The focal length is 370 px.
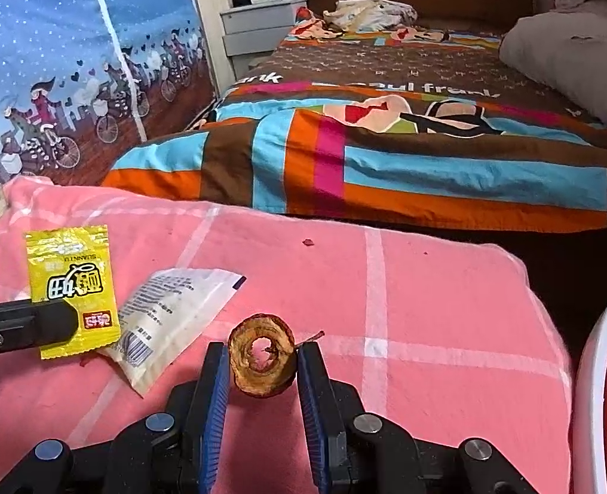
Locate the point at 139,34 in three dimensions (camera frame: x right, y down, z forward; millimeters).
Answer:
(-540, -745, 1025)

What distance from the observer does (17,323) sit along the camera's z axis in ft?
0.354

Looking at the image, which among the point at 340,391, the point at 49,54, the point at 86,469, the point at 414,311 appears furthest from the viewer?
the point at 49,54

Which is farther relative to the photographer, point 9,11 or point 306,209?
point 9,11

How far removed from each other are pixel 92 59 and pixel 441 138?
964mm

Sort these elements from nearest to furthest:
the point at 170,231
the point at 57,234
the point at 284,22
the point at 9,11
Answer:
the point at 57,234
the point at 170,231
the point at 9,11
the point at 284,22

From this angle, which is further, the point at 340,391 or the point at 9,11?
the point at 9,11

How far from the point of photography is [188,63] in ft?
4.474

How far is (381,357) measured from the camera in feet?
0.451

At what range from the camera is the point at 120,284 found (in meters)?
0.185

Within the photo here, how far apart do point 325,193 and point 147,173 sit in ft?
0.852

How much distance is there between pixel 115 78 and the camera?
37.18 inches

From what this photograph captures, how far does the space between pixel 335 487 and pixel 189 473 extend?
30 mm

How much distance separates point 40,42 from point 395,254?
994 mm

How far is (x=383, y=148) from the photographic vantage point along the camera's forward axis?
464 mm

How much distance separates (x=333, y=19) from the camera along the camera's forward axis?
1710mm

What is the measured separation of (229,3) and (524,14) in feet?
5.919

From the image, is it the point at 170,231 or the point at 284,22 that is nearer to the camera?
the point at 170,231

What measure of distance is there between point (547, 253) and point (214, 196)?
46.7 centimetres

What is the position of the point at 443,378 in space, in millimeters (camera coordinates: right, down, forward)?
(55, 50, 129)

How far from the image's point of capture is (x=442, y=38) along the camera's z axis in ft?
4.766

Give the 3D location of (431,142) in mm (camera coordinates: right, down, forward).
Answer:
(170, -136, 450)

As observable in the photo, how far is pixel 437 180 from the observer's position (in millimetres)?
445
